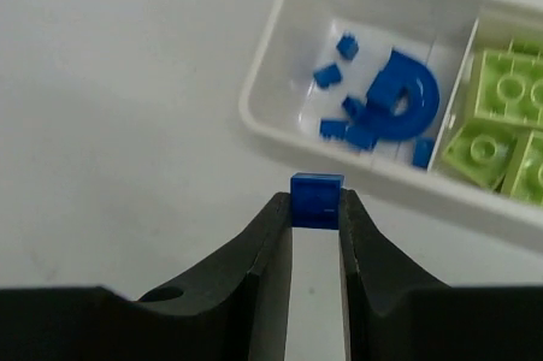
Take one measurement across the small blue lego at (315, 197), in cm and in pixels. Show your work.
Physical size ≈ 1.7 cm
Opposite edges: (314, 227), (316, 174)
Apparent size = √((316 - 314)² + (227 - 174)²) = 53 px
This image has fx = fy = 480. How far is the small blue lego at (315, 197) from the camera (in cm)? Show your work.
Distance from the camera = focal length × physical size / apparent size = 480 × 1.7 / 53 = 15.4 cm
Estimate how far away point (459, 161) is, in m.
0.245
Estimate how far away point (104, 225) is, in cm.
31.8
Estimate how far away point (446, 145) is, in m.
0.246
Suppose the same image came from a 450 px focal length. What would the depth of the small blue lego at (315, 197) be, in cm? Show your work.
Distance from the camera = focal length × physical size / apparent size = 450 × 1.7 / 53 = 14.4 cm
